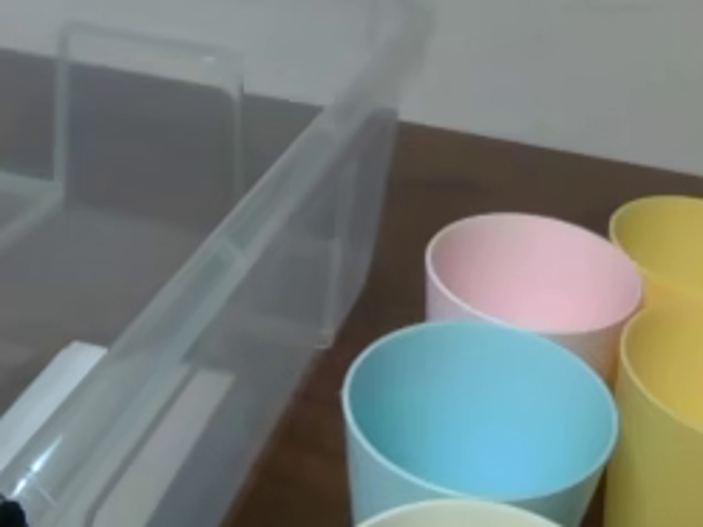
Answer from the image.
> Roughly how far is pixel (75, 313) from pixel (647, 236) in the actual scene? Tell me briefly.
Close to 24.7cm.
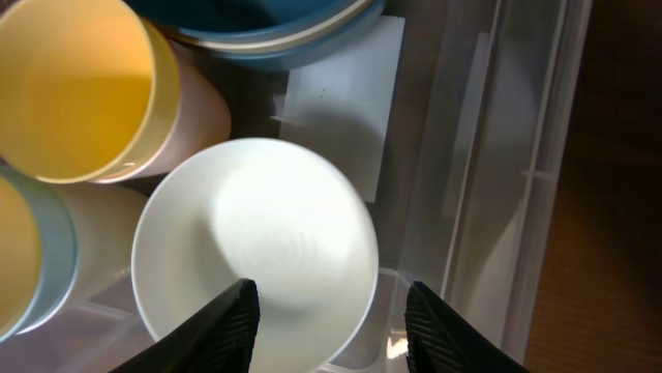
> Roughly how far is pixel (587, 191) from pixel (74, 319) in the actual scene? Tell me briefly.
Close to 36.7cm.
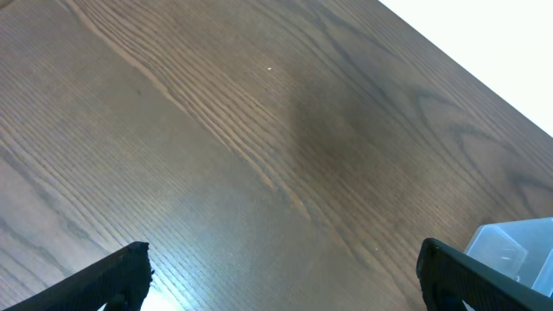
> Roughly how far is pixel (274, 157) from pixel (383, 150) in the actual scene? Tell me briefly.
Close to 15.9cm.
